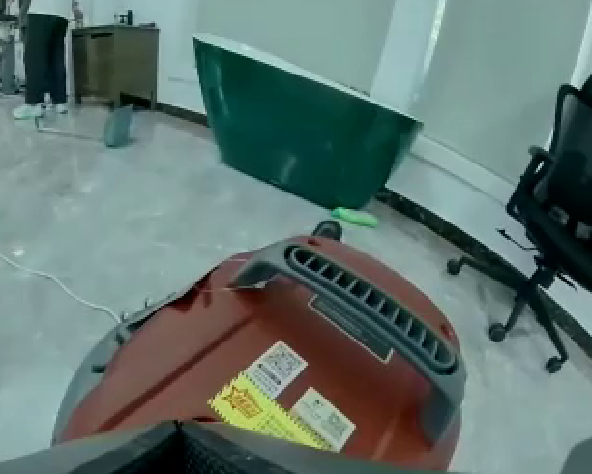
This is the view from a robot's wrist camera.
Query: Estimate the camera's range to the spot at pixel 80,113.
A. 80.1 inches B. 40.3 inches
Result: A.
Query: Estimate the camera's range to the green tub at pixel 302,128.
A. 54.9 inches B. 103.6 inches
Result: A.
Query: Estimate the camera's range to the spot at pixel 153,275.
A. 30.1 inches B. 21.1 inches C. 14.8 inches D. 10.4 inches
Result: A.
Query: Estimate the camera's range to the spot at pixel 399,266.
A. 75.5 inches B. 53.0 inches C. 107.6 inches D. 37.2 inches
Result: B.
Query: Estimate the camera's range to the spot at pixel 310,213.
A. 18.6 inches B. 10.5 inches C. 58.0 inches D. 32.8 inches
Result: C.
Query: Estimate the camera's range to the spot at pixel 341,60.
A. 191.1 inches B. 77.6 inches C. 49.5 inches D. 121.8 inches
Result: B.
